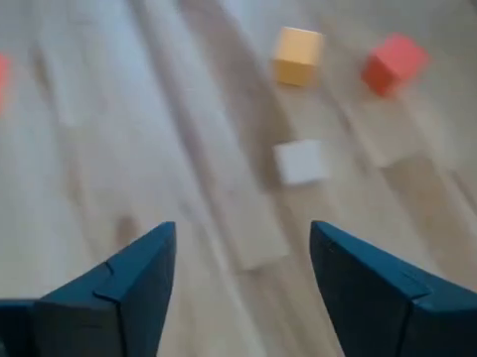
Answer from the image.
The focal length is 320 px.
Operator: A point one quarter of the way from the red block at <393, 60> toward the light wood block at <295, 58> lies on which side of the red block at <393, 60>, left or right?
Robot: Left.
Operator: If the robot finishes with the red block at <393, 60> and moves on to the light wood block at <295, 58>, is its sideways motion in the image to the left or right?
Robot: Left.
